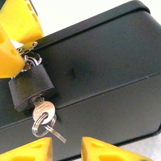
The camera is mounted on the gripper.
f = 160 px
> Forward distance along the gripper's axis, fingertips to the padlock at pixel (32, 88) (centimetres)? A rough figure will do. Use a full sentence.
Only counting the approach direction, the padlock at pixel (32, 88) is forward of the fingertip plane by 4 centimetres.
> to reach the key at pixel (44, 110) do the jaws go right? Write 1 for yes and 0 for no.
0
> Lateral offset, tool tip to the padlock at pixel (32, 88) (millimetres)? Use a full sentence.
The arm's lateral step to align the jaws with the padlock at pixel (32, 88) is 25 millimetres to the left.
